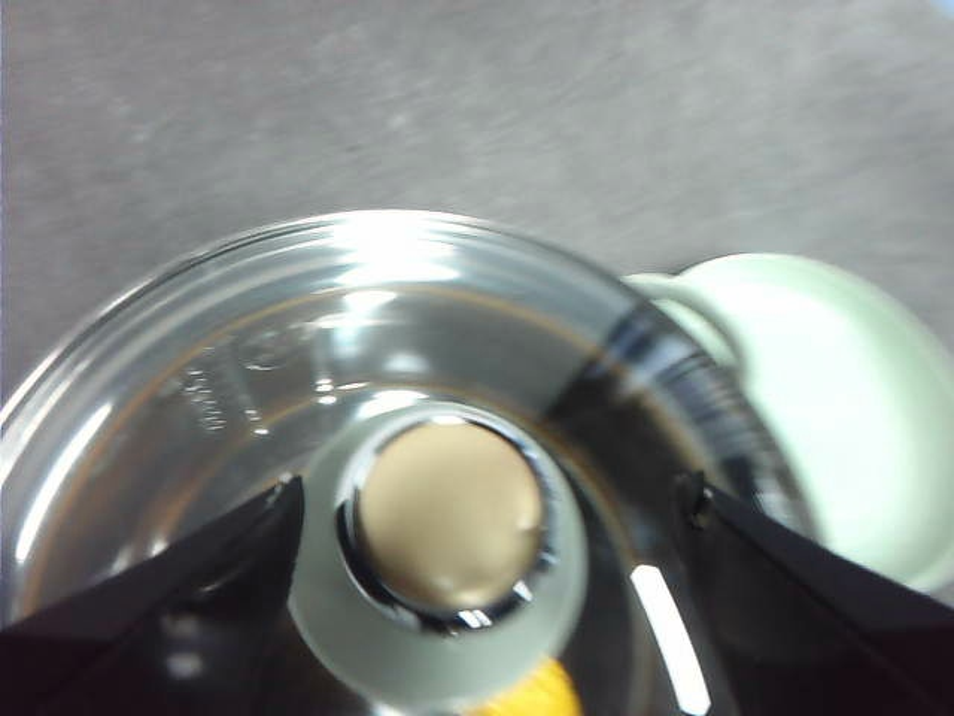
Prompt: Side of the lid with respect to the end effector: left or right?
Response: left

Prompt: From the fingertips, how far forward (along the gripper axis) is the lid, in inches?
Response: 5.1

